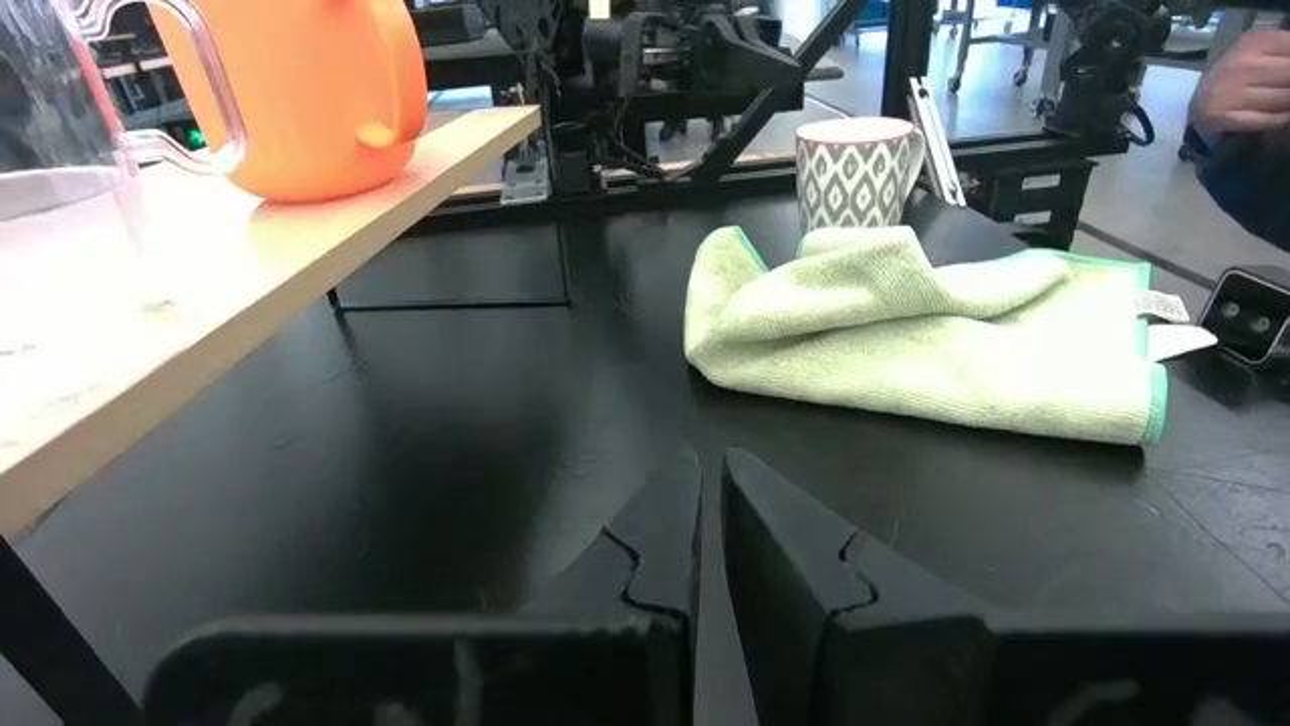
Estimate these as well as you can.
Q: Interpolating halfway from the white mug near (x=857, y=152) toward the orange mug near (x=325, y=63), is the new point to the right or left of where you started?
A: left
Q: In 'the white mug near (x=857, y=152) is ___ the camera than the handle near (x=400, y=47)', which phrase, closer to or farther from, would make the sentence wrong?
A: closer to
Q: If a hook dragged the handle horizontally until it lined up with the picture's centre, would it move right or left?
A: right
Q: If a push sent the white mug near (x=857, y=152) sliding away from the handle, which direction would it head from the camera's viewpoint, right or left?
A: right
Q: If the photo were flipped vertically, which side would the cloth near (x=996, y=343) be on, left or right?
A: right
